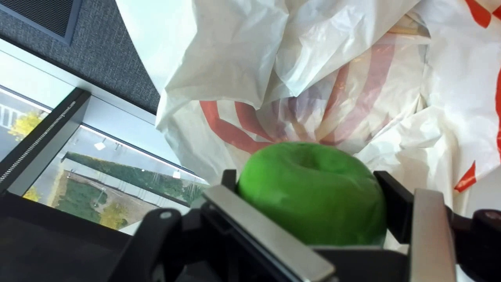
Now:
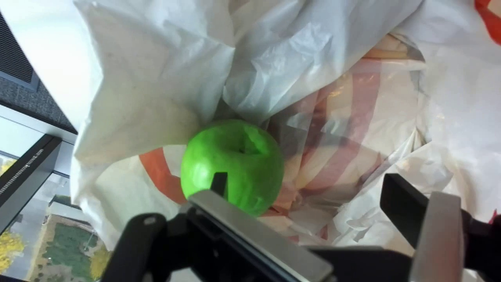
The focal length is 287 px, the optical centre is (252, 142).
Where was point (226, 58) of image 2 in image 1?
[280, 27]
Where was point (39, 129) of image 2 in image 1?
[70, 82]
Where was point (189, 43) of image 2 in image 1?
[256, 11]
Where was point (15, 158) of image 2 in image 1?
[50, 108]
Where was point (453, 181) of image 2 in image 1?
[444, 138]
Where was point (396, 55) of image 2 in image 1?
[409, 31]
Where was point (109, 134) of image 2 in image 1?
[190, 77]
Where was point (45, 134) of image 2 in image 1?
[76, 87]
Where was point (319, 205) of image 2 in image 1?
hidden
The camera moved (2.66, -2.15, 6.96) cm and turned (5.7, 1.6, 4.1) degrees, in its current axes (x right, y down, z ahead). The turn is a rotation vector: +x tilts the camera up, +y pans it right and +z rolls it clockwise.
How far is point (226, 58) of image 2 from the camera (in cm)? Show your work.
Same point in image 1: (280, 27)
Lens distortion: small
Corrected for the turn = (280, 27) rotated by (-5.7, -1.6, -4.1) degrees = (264, 58)
Disparity in x = 264 - 226 = 38 px
Pixels from centre = 264 - 252 = 12 px
Depth = (focal length * move right - pixels from centre * move ahead) / disparity = (287 * 2.66 - 12 * 6.96) / 38 = (763.42 - 83.52) / 38 = 679.9 / 38 = 17.9 cm
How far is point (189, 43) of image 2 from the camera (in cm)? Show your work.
Same point in image 1: (256, 11)
Lens distortion: small
Corrected for the turn = (256, 11) rotated by (-5.7, -1.6, -4.1) degrees = (240, 44)
Disparity in x = 240 - 189 = 51 px
Pixels from centre = 240 - 252 = -12 px
Depth = (focal length * move right - pixels from centre * move ahead) / disparity = (287 * 2.66 - (-12) * 6.96) / 51 = (763.42 - (-83.52)) / 51 = 846.94 / 51 = 16.6 cm
